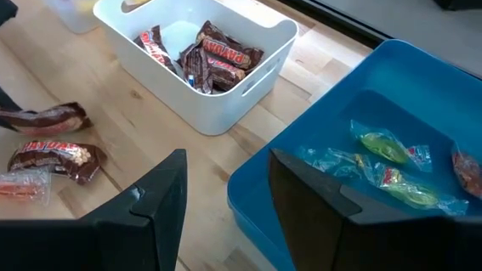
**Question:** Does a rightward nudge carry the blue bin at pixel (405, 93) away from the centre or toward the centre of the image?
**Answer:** Away from the centre

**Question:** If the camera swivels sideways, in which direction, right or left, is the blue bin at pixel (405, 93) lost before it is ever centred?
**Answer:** Left

